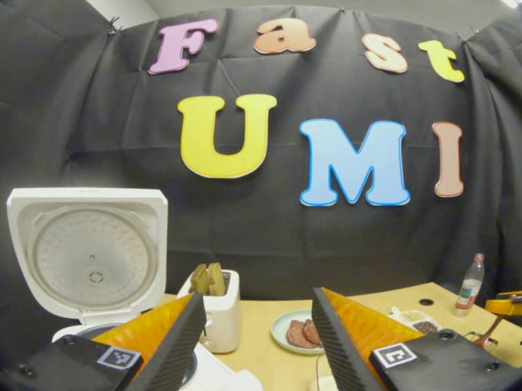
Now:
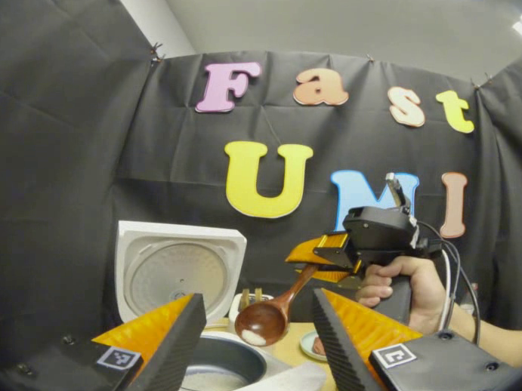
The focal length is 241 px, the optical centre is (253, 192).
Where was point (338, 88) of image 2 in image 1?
[304, 35]
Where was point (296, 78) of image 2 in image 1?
[257, 30]
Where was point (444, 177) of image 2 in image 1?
[435, 126]
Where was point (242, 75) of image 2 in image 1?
[197, 33]
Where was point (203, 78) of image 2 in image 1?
[157, 41]
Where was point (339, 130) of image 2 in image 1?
[307, 77]
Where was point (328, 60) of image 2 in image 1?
[293, 11]
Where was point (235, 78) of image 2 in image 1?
[190, 36]
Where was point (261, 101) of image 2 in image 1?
[218, 55]
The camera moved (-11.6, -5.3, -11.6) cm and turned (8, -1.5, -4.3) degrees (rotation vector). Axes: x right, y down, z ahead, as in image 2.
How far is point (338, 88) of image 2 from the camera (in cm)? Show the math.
Match in image 1: (304, 35)
Lens distortion: too large to triangulate
Depth ≈ 100.3 cm
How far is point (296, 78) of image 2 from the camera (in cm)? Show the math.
Match in image 1: (257, 30)
Lens distortion: too large to triangulate
Depth ≈ 105.1 cm
